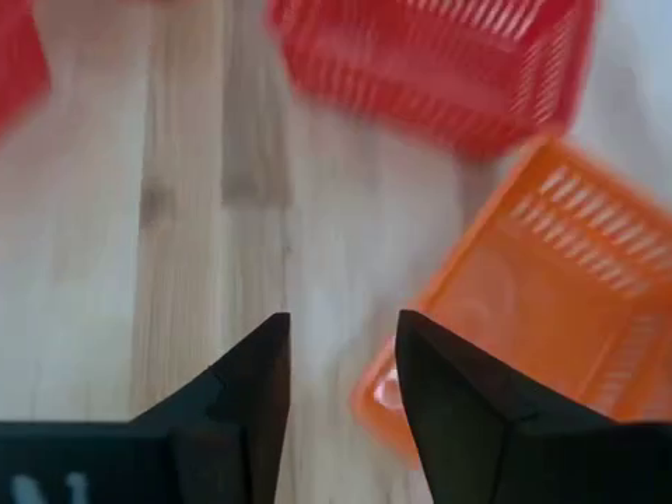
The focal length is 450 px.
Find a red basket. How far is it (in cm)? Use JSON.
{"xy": [461, 69], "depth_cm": 28.1}
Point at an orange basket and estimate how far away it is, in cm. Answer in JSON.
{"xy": [585, 287], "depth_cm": 24.7}
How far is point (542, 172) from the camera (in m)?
0.222
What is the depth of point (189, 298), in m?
0.233
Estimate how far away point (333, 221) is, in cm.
25.0
